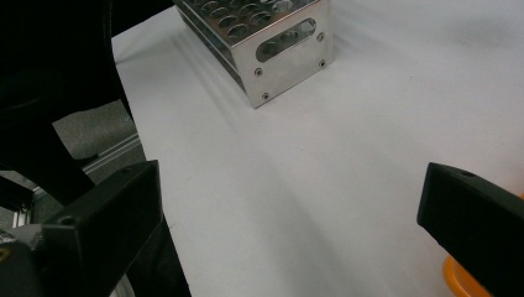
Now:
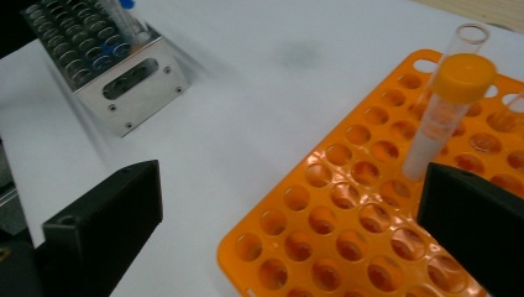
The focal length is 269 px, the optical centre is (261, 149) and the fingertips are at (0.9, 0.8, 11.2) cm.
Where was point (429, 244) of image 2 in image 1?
out of view
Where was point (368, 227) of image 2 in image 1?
out of view
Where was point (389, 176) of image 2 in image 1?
out of view
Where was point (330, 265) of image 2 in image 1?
out of view
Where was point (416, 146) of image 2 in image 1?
out of view
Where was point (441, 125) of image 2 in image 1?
out of view
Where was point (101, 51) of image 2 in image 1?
[258, 7]
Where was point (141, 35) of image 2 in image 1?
out of view
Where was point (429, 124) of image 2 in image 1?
out of view
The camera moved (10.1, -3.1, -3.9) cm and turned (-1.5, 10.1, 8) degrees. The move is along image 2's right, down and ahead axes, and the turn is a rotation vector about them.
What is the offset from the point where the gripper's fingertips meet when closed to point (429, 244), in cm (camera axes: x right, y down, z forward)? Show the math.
Same point in image 1: out of view, so can't triangulate
Estimated depth ~ 15.2 cm
Right of the camera = (x - centre x) * depth / focal length = (429 - 261) * 15.2 / 269 = 9.5 cm
Down from the camera = (y - centre y) * depth / focal length = (244 - 149) * 15.2 / 269 = 5.4 cm
From the fingertips = (right, down, depth) - fingertips = (9.5, 5.4, 15.2) - (0.9, 0.8, 11.2) = (8.6, 4.6, 4.0) cm
Between the fingers? no
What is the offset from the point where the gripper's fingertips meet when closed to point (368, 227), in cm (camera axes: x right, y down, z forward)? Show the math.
Same point in image 1: out of view, so can't triangulate
Estimated depth ~ 16.7 cm
Right of the camera = (x - centre x) * depth / focal length = (368 - 261) * 16.7 / 269 = 6.6 cm
Down from the camera = (y - centre y) * depth / focal length = (227 - 149) * 16.7 / 269 = 4.8 cm
From the fingertips = (right, down, depth) - fingertips = (6.6, 4.8, 16.7) - (0.9, 0.8, 11.2) = (5.7, 4.0, 5.5) cm
Between the fingers? no
